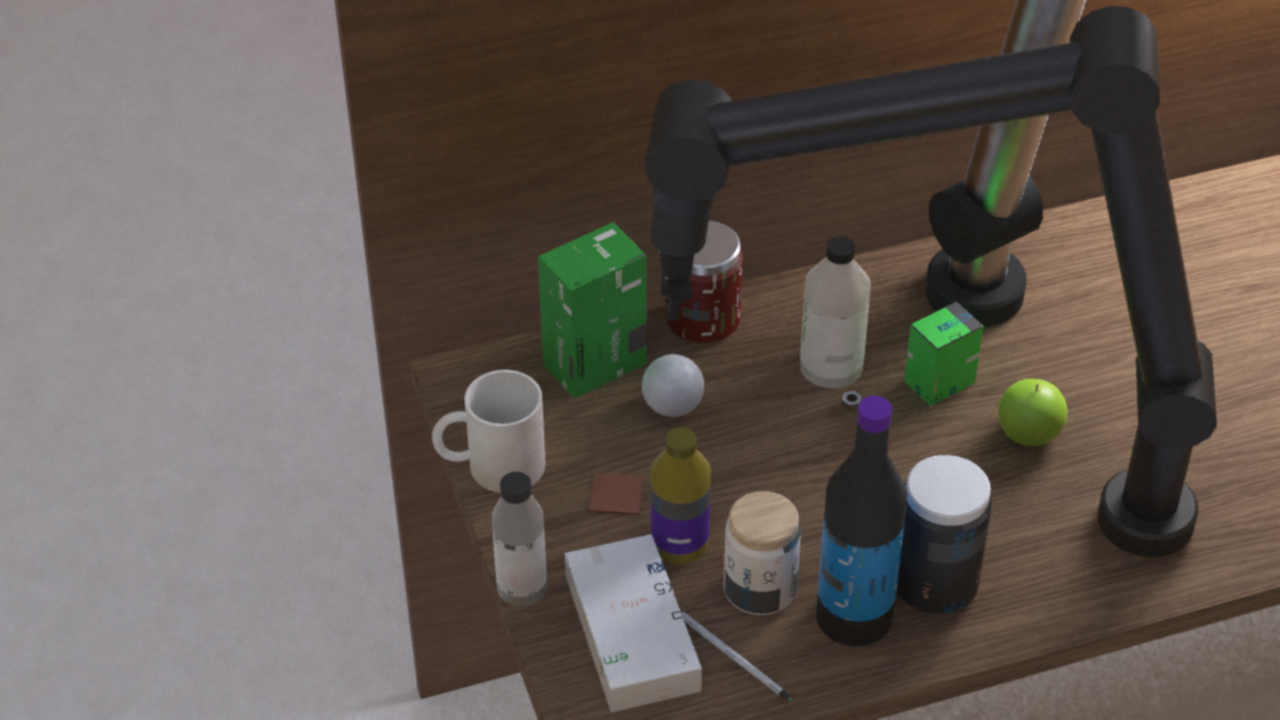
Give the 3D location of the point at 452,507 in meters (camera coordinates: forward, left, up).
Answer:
(2.935, 0.239, -0.188)

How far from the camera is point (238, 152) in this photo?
4009 millimetres

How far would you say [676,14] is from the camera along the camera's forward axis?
98.33 inches

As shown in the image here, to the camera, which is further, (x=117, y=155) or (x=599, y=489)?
(x=117, y=155)

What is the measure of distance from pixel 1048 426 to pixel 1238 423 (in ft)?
0.737

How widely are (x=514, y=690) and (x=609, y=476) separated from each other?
0.865 meters

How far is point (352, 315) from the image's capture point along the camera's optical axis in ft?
12.217

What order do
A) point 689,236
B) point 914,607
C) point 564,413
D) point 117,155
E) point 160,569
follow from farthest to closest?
point 117,155, point 160,569, point 564,413, point 914,607, point 689,236

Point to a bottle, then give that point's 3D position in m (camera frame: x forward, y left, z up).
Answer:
(519, 542), at (2.229, 0.117, -0.177)

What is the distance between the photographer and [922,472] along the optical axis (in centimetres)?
222.3

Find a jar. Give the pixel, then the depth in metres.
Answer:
(761, 553), 2.220 metres

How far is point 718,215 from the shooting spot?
2.729 meters

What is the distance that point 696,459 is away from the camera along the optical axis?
225.8 centimetres

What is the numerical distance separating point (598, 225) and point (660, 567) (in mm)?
538

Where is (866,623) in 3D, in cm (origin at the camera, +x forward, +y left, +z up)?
(223.7, -22.0, -25.6)

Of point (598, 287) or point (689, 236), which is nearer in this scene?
point (689, 236)

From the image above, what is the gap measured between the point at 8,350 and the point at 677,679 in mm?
1831

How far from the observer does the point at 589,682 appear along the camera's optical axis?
2.233 metres

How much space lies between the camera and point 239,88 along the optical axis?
4.133m
